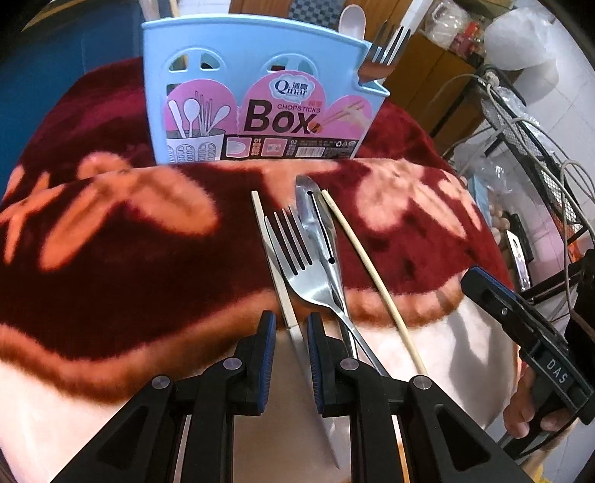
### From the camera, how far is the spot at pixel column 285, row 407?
Roughly 9.8 cm.

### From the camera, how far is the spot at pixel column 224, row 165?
Roughly 16.4 cm.

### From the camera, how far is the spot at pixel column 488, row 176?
Roughly 39.8 cm.

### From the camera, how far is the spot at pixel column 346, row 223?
Roughly 15.9 cm.

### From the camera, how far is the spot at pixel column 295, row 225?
Roughly 15.0 cm.

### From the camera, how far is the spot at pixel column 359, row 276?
Roughly 14.7 cm.

